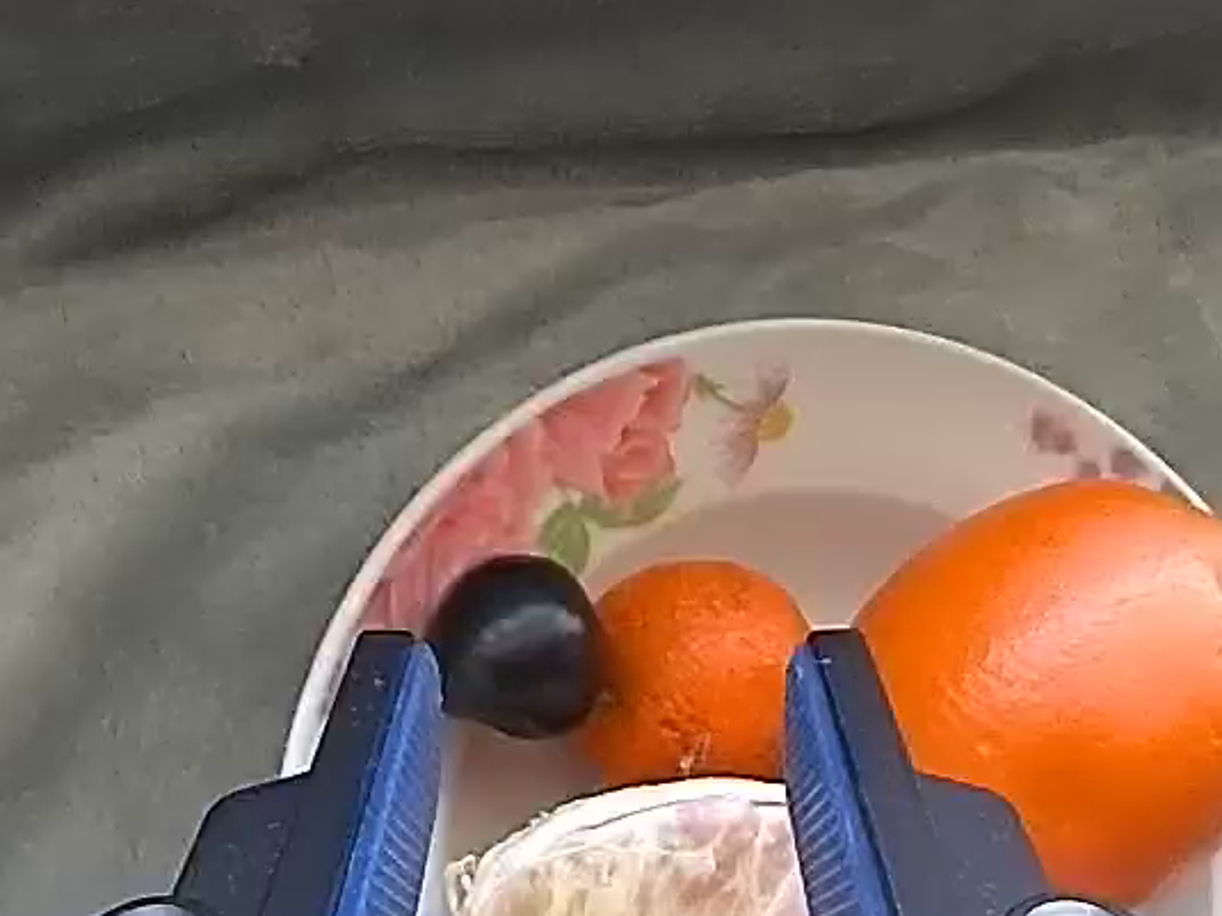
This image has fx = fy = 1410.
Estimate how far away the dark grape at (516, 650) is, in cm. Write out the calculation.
True size ≈ 2.5 cm
Opposite edges: (494, 559), (538, 738)
Apparent size = √((538 - 494)² + (738 - 559)²) = 184 px
Distance from the camera = focal length × true size / apparent size = 1410 × 2.5 / 184 = 19.2 cm
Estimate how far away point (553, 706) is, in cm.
17.8
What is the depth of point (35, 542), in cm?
19.5
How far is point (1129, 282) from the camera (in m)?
0.292
